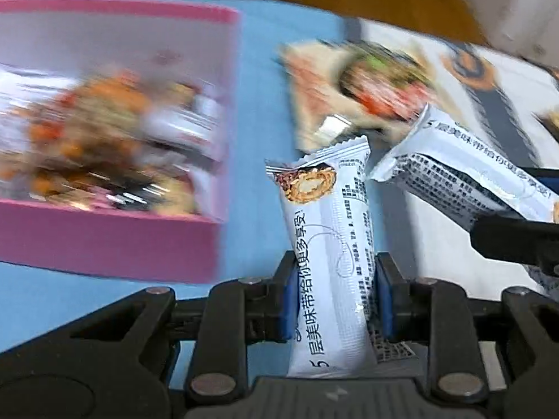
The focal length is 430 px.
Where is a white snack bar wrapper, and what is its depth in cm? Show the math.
Position in the image: (440, 163)
Edges: (460, 225), (507, 159)
Size in the image = √((507 − 460)² + (225 − 159)²) = 81 px
Actual size ≈ 3.2 cm
Depth = focal length × actual size ÷ size in the image = 430 × 3.2 ÷ 81 = 17.0 cm
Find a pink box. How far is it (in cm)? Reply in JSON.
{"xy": [72, 35], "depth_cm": 33.1}
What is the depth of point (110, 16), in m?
0.325
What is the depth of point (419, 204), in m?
0.396
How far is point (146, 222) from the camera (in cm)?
22.6
